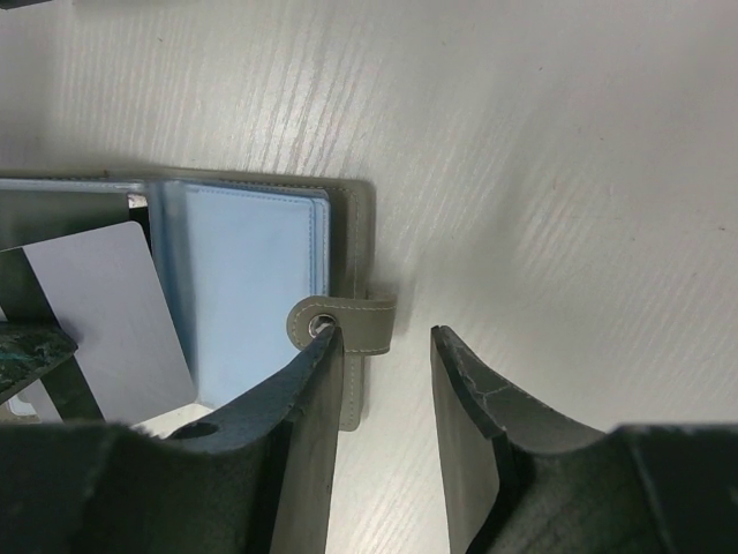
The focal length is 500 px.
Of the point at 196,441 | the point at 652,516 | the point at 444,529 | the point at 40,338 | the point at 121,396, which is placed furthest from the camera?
the point at 444,529

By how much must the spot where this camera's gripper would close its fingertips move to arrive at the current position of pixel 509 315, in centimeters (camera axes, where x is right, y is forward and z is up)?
(4.9, 3.9, 0.3)

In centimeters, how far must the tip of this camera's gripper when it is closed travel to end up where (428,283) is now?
4.8

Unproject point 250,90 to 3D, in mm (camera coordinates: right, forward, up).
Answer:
(-42, 182, 67)

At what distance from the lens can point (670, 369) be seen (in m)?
0.182

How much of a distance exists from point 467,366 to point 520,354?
0.094 metres

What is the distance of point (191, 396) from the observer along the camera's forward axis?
0.217 m

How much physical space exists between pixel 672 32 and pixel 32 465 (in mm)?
187

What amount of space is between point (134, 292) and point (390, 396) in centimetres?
10.9

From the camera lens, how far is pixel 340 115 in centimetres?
17.8

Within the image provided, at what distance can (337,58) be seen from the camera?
17.3 cm

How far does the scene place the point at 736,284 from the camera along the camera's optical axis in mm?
168

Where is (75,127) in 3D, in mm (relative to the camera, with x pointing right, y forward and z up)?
(-115, 200, 59)

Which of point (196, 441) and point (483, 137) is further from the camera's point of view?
point (483, 137)

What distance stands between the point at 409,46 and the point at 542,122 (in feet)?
0.169

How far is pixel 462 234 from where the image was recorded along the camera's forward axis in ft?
0.599

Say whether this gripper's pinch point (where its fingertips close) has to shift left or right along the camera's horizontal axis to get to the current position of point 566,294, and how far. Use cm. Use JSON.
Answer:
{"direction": "right", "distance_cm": 6.8}

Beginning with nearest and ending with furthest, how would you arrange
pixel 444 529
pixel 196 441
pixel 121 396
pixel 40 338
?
1. pixel 196 441
2. pixel 40 338
3. pixel 121 396
4. pixel 444 529

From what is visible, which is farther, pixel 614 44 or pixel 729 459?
pixel 614 44

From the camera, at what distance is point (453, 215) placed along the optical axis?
0.594 ft

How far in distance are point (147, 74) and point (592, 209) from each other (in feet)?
0.555

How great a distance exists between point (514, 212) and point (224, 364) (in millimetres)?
131

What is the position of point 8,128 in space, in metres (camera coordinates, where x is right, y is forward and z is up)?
(-0.145, 0.206, 0.060)

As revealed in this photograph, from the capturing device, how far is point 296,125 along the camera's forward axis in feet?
0.599

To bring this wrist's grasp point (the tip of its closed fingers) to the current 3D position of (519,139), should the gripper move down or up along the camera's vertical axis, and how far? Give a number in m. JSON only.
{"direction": "up", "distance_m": 0.064}

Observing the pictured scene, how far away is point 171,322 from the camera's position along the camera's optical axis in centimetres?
20.4

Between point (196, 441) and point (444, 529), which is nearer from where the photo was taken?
point (196, 441)
